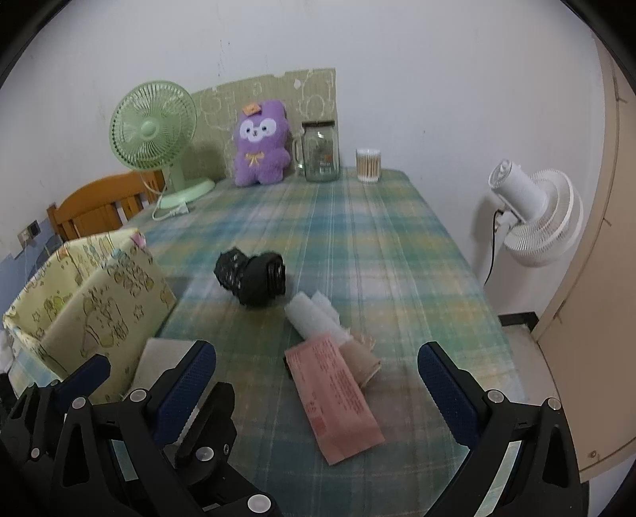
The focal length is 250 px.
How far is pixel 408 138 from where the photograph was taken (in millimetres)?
533

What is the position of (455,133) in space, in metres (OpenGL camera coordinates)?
(0.374, 0.377, -0.499)

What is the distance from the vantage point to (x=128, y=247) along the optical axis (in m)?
0.172

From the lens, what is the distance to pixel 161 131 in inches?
14.84

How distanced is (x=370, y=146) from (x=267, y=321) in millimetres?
539

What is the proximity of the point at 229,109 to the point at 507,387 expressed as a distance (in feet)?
2.479

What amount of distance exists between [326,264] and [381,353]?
128mm

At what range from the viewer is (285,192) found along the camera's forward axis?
487 mm

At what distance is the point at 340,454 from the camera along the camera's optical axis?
0.123m

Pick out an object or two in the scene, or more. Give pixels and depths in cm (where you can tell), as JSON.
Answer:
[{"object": "glass jar", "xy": [320, 150]}, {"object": "white fan", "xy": [532, 215]}, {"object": "green desk fan", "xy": [152, 130], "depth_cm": 36.1}, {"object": "beige roll", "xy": [360, 354], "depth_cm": 17.0}, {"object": "white roll", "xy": [314, 317], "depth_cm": 19.7}, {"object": "cotton-swab tub", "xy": [368, 165], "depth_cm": 48.3}]

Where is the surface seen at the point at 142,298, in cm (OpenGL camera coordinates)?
(-16.4, -2.3, -18.9)

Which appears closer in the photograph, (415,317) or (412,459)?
(412,459)

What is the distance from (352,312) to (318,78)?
56.7 centimetres

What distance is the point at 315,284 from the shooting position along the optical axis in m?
0.255

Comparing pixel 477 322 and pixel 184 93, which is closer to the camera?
pixel 477 322

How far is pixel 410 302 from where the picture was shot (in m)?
0.224

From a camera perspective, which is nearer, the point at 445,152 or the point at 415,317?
the point at 415,317

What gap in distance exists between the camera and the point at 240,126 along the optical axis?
49.4 cm
